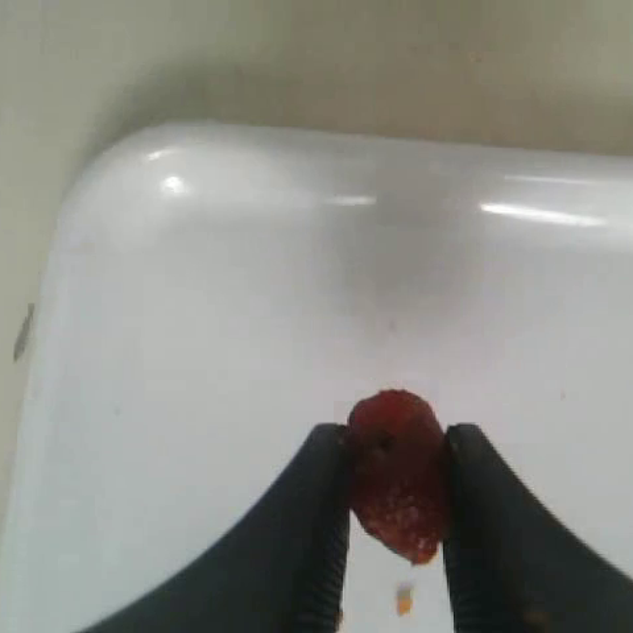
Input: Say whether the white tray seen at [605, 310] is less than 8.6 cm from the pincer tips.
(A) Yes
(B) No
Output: (A)
